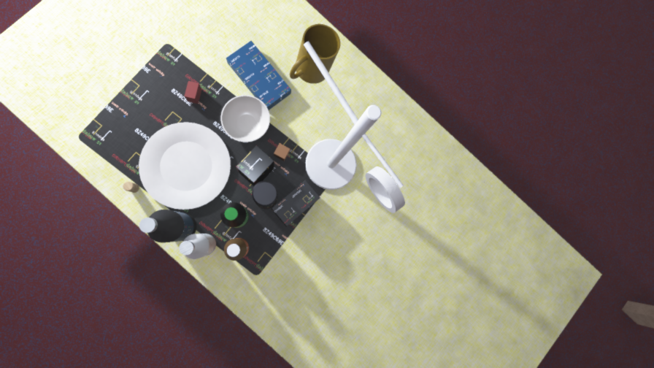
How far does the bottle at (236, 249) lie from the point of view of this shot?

Depth: 94 centimeters.

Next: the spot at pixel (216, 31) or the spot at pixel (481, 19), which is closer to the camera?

It looks like the spot at pixel (216, 31) is nearer.

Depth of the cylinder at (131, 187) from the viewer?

It's roughly 102 centimeters from the lens.

